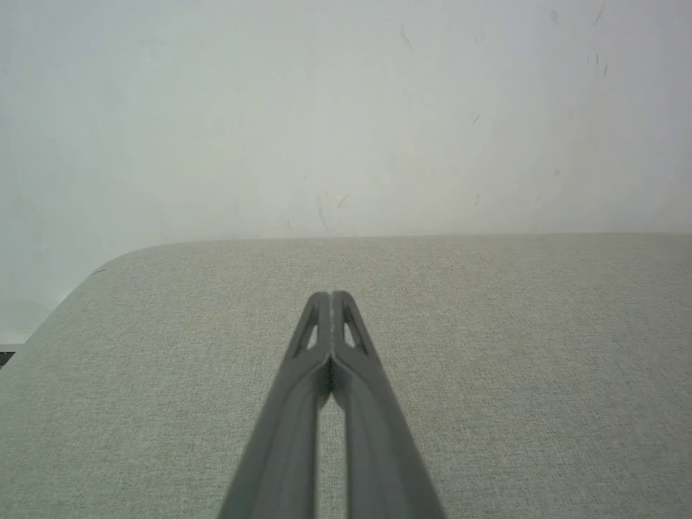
### I'd like the distance from the camera to the spot at (224, 288). Measure in m. Tell me briefly.
About 0.344 meters from the camera.

### In terms of distance to the camera, which is greater: the spot at (458, 266) or the spot at (172, 461)? Answer in a sentence.
The spot at (458, 266) is farther.

### Straight-line distance, the spot at (522, 311) to the spot at (308, 285) (m)? Tell me briefly.
Approximately 0.196 meters.

### Is the spot at (100, 462) or is the spot at (308, 285) the farther one from the camera? Answer in a sentence.
The more distant is the spot at (308, 285).

### What is the distance between the camera and the spot at (522, 311) (m)? Answer in a sentence.
I'd estimate 0.307 meters.

### Tell me how far into the scene the spot at (471, 46) sits, measured from the camera. Measure in m. Tell me briefly.
Around 0.488 meters.

### If you stretched a string from the spot at (100, 462) straight to the spot at (172, 461), how long would it be (m)? Answer in a sentence.
My estimate is 0.045 meters.

### I want to know how far the spot at (224, 288) is from the spot at (458, 266). Measure in m. Answer in a sentence.
They're about 0.239 meters apart.

